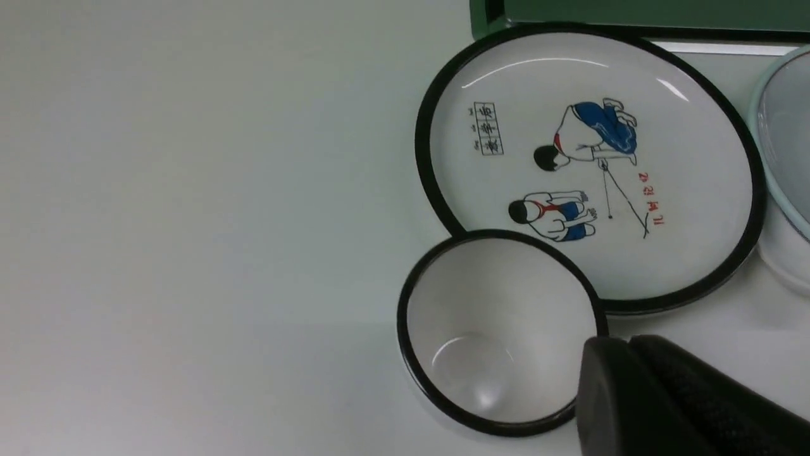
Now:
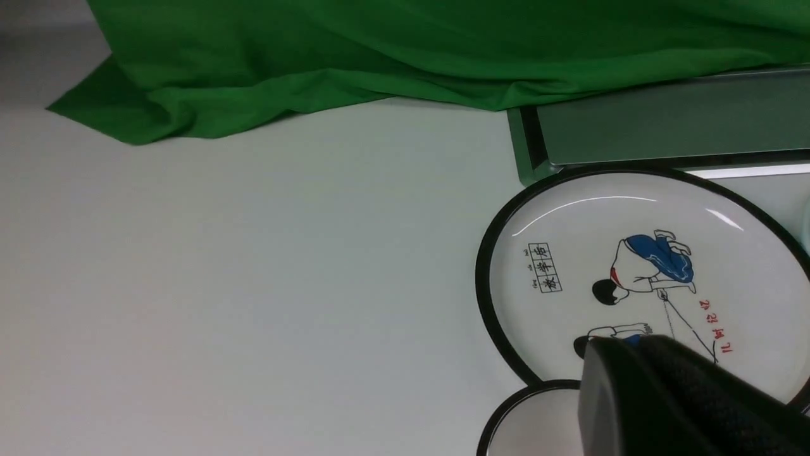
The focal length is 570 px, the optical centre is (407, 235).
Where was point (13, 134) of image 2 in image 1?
out of view
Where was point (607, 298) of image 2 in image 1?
[547, 164]
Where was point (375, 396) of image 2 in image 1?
[299, 248]
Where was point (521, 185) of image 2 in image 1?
[472, 38]
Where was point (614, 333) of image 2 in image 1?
[550, 199]
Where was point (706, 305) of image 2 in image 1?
[644, 178]
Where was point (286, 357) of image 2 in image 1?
[204, 203]
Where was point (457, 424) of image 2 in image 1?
[382, 279]
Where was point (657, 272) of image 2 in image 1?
[600, 141]
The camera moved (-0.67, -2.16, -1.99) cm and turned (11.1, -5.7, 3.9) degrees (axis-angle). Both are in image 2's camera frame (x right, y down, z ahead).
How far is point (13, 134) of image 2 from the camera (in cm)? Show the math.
Same point in image 1: out of view, so can't triangulate
Depth by eye ~ 50.1 cm
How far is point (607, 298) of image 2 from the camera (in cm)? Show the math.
Same point in image 1: (547, 164)
Lens distortion: small
With the camera's turn undone = (547, 164) rotated by (-11.1, 5.7, -3.9) degrees = (606, 263)
Parallax in y = 263 - 298 = -35 px
Pixels from centre = 263 - 235 = 28 px
Depth = (focal length * move down - pixels from centre * move ahead) / parallax = (570 * (-2.16) - 28 * (-1.99)) / (-35) = (-1231.2 - (-55.72)) / (-35) = -1175.48 / (-35) = 33.6 cm
